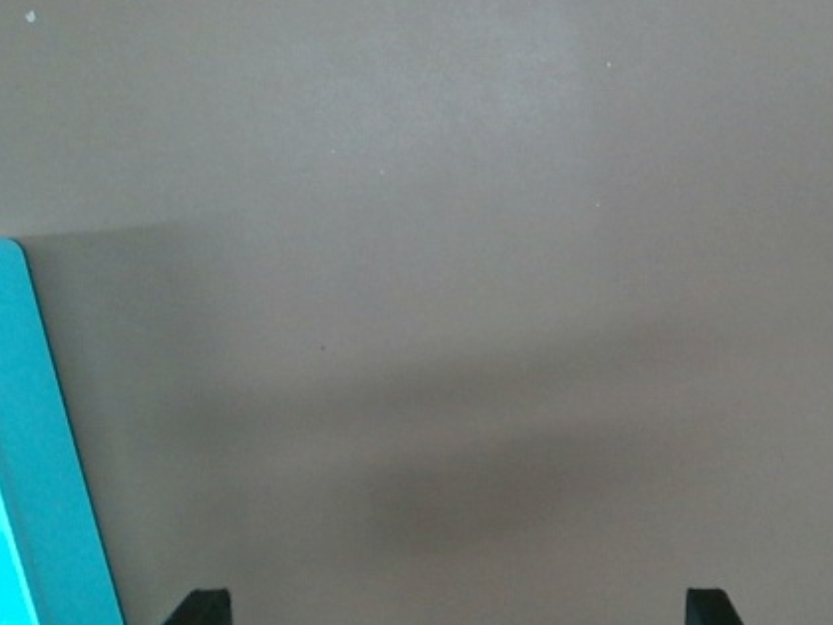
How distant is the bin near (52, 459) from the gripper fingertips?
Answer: 42.6 centimeters
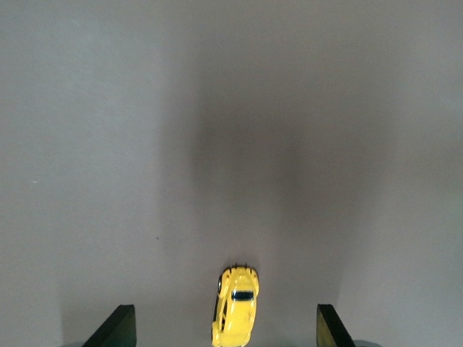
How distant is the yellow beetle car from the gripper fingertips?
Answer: 18.9 centimeters
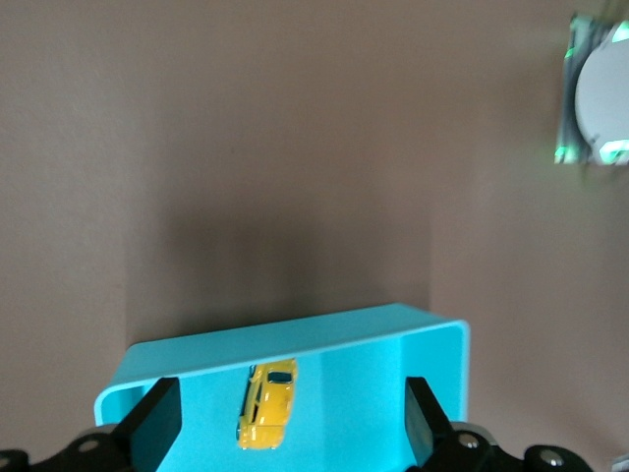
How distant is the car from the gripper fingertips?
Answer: 19.4 centimeters
